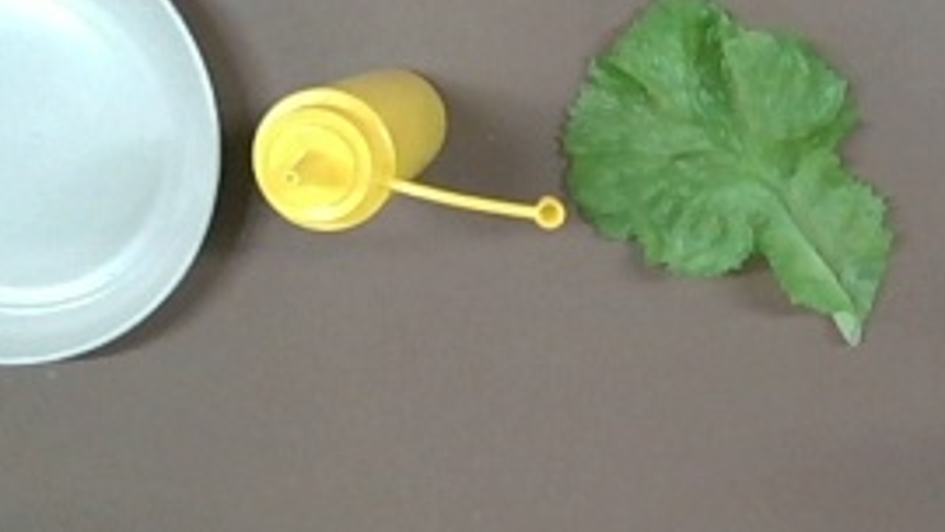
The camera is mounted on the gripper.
Q: Given that the yellow squeeze bottle won't move, must the leaf go left or right to reach it?
A: Left.
Q: Is the leaf less broad than 190 mm?
A: Yep.
